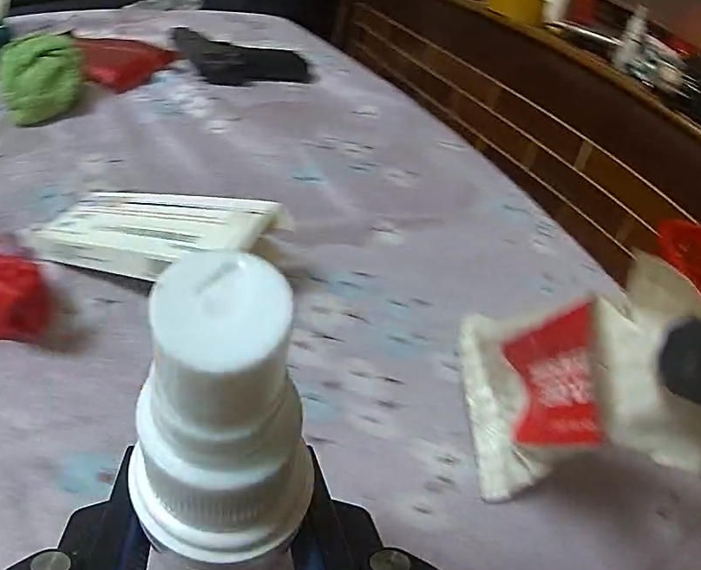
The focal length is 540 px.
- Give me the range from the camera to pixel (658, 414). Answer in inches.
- The camera is 4.7 in from pixel (658, 414).
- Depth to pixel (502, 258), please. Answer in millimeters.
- I'd estimate 328 mm.
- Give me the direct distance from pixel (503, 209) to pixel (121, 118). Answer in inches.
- Looks like 11.4 in.
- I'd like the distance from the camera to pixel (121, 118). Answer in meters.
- Depth: 0.364 m.
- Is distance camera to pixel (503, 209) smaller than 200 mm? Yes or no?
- No.
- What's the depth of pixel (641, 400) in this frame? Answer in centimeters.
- Roughly 12.3 cm from the viewpoint.
